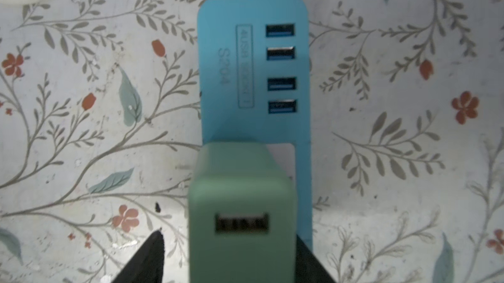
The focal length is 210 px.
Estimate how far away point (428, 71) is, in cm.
12.5
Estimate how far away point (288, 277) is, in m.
0.063
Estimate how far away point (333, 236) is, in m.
0.130
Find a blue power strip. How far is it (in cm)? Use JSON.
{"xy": [253, 29], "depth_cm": 9.5}
